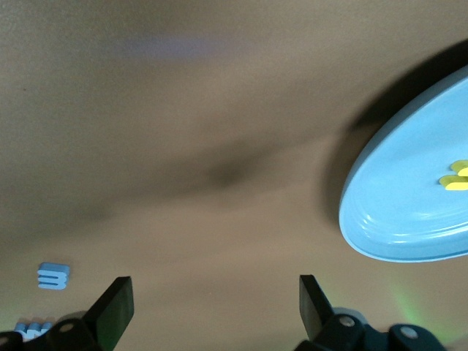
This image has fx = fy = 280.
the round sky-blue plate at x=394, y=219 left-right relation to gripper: right
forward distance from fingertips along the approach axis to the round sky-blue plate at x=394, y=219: 7.6 cm
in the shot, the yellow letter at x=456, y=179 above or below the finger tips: above
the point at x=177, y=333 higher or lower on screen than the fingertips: lower
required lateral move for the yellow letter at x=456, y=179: right
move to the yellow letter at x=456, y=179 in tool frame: right by 17.2 cm; up by 5.3 cm; forward by 4.5 cm
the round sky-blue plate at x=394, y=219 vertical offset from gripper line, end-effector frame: up by 1.4 cm
